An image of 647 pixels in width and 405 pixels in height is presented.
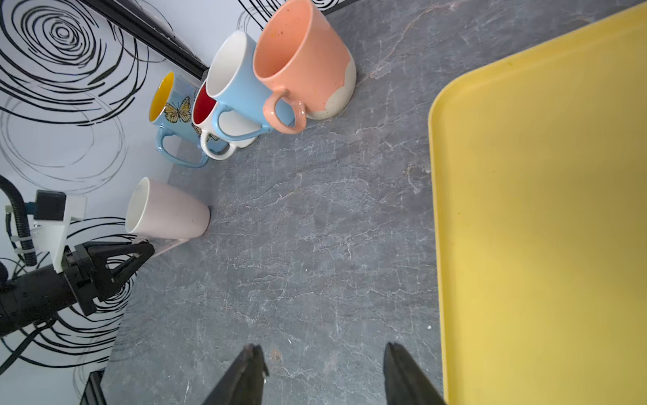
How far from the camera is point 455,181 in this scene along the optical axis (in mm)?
219

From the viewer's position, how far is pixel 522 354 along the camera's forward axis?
16.6cm

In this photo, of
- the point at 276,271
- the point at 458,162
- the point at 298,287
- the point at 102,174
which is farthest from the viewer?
the point at 102,174

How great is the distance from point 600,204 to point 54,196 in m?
0.52

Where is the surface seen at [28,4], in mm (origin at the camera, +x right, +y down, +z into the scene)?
(-545, -343, 491)

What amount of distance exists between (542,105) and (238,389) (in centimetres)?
24.7

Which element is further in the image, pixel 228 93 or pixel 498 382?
pixel 228 93

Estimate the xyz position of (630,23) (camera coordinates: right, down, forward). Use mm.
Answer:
(198, -108, 172)

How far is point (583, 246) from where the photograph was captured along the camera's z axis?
0.16 m

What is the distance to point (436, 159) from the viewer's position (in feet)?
0.73

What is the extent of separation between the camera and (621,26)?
0.17 meters

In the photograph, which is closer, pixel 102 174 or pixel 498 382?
pixel 498 382

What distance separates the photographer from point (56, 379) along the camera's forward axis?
566 millimetres

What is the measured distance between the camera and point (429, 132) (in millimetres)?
229

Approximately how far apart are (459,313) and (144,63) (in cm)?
78.5

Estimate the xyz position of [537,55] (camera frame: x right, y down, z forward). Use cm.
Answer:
(15.9, -10.2, 19.9)

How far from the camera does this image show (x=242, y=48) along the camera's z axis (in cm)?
32.3

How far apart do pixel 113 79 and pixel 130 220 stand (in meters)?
0.37

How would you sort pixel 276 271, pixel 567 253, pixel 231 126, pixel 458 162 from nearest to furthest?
pixel 567 253
pixel 458 162
pixel 276 271
pixel 231 126

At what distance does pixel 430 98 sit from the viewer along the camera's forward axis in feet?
0.84

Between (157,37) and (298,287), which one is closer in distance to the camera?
(298,287)

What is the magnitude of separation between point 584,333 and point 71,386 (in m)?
0.89

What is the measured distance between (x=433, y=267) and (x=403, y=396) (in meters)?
0.16
